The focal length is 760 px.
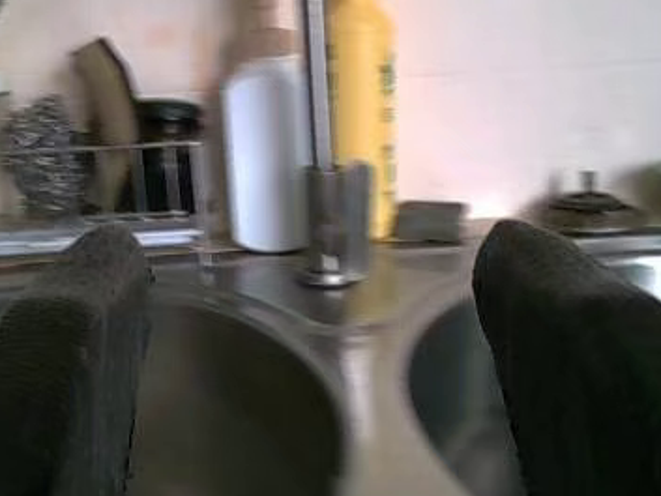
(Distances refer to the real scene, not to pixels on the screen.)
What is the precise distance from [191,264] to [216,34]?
6.79 inches

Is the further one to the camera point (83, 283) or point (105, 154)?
point (105, 154)

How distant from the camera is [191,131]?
0.53 metres

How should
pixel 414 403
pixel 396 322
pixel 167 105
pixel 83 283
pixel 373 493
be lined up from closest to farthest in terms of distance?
pixel 83 283, pixel 373 493, pixel 414 403, pixel 396 322, pixel 167 105

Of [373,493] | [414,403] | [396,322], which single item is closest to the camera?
[373,493]

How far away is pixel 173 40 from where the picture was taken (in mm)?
546

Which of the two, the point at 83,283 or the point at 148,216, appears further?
the point at 148,216

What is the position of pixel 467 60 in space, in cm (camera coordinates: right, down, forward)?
(10.2, -14.1, 57.7)

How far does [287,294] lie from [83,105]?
0.20m

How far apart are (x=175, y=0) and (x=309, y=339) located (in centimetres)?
28.0

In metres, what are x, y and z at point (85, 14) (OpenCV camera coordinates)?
(-0.180, -0.172, 0.532)

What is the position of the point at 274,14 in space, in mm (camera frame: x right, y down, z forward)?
(-39, -161, 511)

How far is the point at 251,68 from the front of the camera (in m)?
0.51

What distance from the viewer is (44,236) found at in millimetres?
502

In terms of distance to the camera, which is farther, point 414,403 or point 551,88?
point 551,88

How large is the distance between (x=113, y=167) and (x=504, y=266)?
44.1 centimetres

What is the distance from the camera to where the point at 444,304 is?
466mm

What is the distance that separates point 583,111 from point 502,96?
6.5cm

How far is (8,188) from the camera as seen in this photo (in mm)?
506

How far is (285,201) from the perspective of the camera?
524mm

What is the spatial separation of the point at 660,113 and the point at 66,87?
17.92 inches

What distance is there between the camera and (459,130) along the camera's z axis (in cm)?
59.1

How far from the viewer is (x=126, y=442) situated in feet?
0.27
